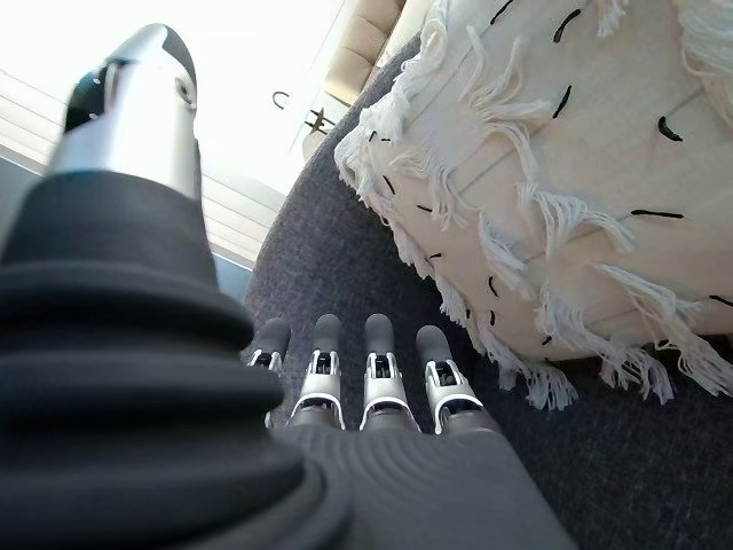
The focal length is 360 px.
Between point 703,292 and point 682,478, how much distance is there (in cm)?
15.6

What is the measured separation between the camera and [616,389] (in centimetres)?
37.3

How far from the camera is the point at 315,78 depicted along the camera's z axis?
1794 mm

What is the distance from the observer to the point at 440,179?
340 millimetres

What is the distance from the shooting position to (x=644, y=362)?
35.3cm

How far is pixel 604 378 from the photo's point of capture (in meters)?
0.39

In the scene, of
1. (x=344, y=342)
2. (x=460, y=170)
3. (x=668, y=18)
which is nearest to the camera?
(x=668, y=18)

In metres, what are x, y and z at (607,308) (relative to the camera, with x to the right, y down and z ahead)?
(0.226, 0.043, 0.307)

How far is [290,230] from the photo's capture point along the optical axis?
24.12 inches

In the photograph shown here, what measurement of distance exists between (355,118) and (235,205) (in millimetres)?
1115

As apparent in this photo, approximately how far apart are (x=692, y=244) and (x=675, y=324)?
0.07 meters

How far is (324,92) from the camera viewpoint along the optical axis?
1794 millimetres

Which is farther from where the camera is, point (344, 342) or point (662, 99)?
point (344, 342)

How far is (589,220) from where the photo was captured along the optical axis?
0.886 ft

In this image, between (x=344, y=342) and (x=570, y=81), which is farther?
(x=344, y=342)

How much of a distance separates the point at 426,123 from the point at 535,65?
9.7 centimetres

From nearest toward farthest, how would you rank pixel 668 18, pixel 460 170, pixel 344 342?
pixel 668 18, pixel 460 170, pixel 344 342

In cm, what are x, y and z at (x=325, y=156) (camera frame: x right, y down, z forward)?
(-2.3, -17.7, 62.5)

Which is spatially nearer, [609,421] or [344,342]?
[609,421]

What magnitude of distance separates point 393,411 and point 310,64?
195.2 centimetres

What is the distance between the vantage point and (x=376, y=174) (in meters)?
0.41

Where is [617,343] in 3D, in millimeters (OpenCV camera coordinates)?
(254, 78, 333)

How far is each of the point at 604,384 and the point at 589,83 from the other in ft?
1.01
